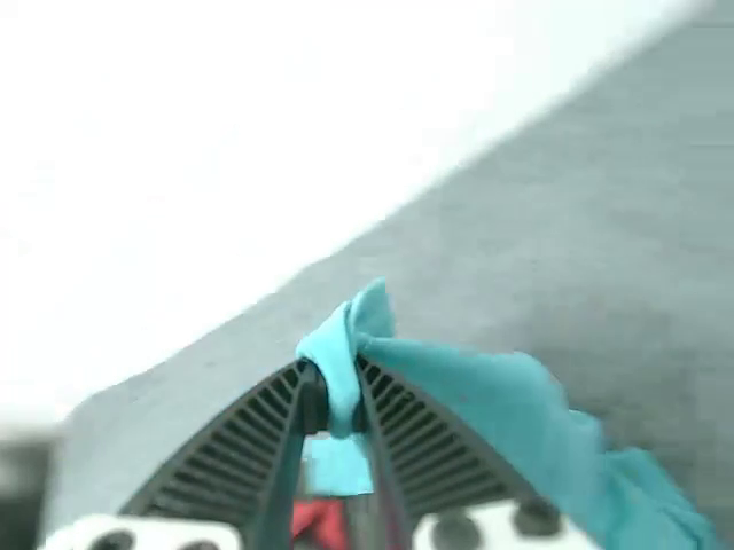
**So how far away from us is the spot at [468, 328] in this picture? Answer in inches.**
17.7 in.

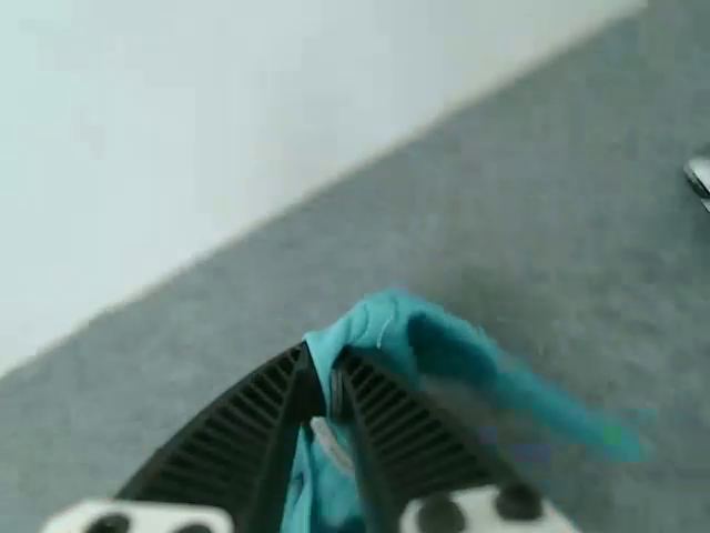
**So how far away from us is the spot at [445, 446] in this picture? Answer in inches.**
3.6 in.

